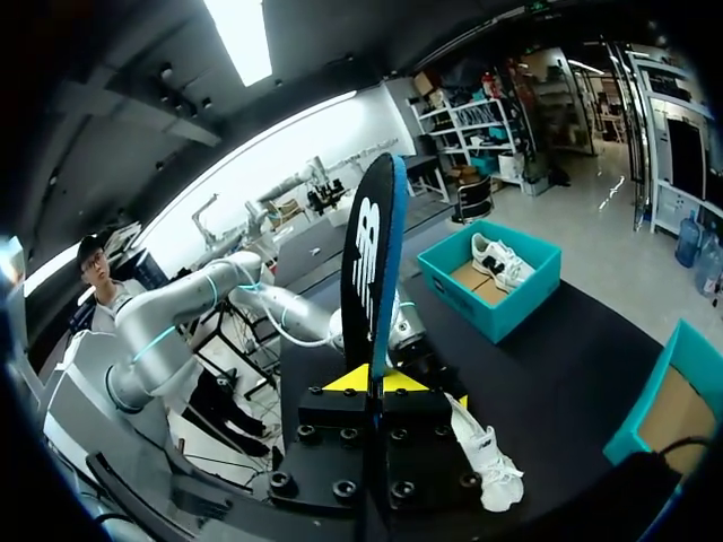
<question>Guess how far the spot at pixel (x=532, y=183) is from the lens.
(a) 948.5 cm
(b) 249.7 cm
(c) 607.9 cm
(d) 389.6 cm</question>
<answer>(b) 249.7 cm</answer>
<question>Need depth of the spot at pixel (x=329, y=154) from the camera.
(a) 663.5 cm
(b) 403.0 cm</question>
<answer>(b) 403.0 cm</answer>
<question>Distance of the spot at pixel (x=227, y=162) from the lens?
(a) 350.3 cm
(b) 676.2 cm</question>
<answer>(a) 350.3 cm</answer>
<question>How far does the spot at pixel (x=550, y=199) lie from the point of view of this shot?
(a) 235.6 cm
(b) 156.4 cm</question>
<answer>(a) 235.6 cm</answer>
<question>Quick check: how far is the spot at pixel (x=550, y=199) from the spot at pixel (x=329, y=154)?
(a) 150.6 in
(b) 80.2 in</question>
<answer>(a) 150.6 in</answer>
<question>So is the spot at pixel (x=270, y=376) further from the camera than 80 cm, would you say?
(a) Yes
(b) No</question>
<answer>(a) Yes</answer>
